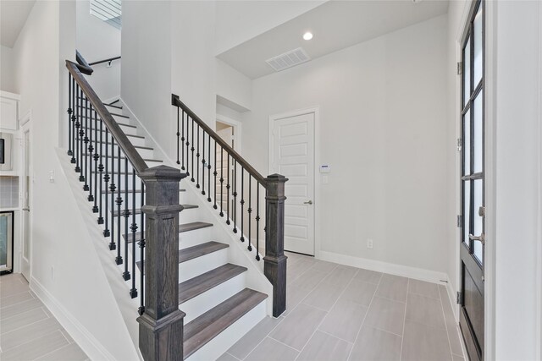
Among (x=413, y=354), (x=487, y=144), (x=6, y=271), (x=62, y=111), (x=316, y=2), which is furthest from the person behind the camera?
(x=6, y=271)

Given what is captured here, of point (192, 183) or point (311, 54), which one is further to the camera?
point (311, 54)

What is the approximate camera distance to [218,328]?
1.69 m

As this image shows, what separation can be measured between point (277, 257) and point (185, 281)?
80 centimetres

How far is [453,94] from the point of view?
229 cm

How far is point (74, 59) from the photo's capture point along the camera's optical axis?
2.31 meters

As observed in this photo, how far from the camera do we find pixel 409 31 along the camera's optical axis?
3.02 m

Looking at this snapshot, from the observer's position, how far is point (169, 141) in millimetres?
3014

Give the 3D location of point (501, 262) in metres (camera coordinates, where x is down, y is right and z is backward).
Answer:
(0.29, 0.81, -0.84)

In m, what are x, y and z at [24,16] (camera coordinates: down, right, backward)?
(-2.03, -3.06, -2.96)

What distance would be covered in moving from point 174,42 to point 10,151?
2721 mm

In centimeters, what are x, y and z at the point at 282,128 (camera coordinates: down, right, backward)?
(-91, 20, -416)

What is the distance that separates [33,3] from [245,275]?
3.90 meters

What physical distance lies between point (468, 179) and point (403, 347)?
132cm

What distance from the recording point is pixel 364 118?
3361mm

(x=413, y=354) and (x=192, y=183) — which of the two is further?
(x=192, y=183)

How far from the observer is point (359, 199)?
134 inches

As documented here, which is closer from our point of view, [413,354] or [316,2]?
[413,354]

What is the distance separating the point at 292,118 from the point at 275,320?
118 inches

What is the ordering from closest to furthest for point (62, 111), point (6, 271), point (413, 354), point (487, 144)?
point (487, 144) → point (413, 354) → point (62, 111) → point (6, 271)

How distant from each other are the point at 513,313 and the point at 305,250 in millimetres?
3168

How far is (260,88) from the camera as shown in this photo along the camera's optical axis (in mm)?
4395

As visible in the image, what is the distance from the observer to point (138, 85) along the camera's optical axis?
3416mm
